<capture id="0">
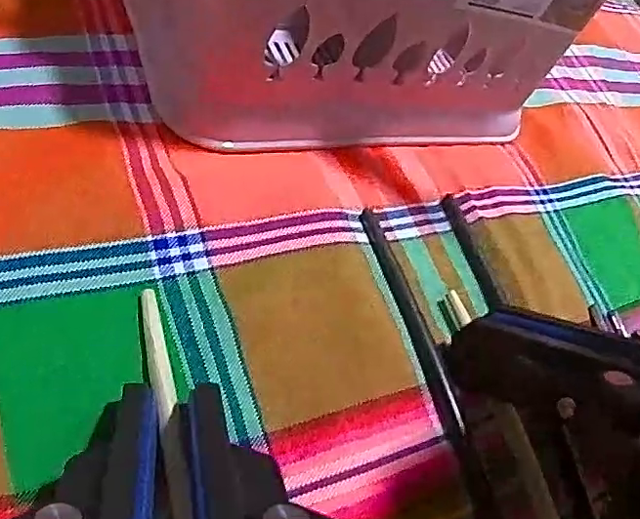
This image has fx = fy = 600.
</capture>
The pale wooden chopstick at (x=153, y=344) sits 4.9 inches from the camera.
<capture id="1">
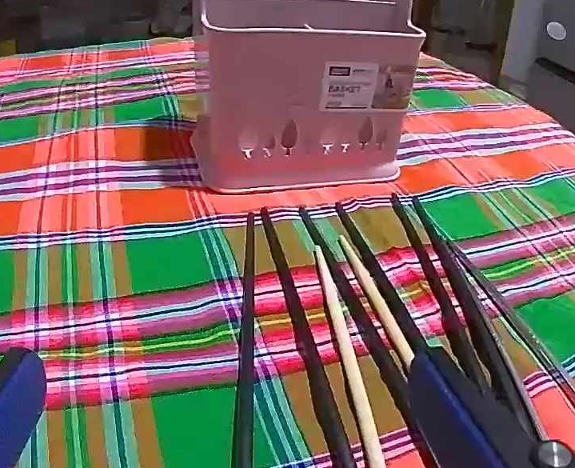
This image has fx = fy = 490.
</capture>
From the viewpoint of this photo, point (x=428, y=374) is 3.9 inches away.
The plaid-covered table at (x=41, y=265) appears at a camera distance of 9.6 inches.
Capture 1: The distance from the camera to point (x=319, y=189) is 13.3 inches.
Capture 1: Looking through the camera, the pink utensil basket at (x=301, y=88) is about 11.7 inches away.
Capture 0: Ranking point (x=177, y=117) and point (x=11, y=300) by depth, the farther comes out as point (x=177, y=117).
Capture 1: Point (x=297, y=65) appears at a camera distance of 11.3 inches.
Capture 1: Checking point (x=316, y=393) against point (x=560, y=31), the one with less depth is point (x=316, y=393).
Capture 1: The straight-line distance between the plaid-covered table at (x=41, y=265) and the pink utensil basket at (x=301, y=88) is 7.4 inches.
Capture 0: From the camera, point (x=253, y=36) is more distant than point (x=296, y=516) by 2.4 inches.
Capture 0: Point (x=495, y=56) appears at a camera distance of 7.3 inches.
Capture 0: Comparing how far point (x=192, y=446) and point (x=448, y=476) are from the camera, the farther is point (x=448, y=476).
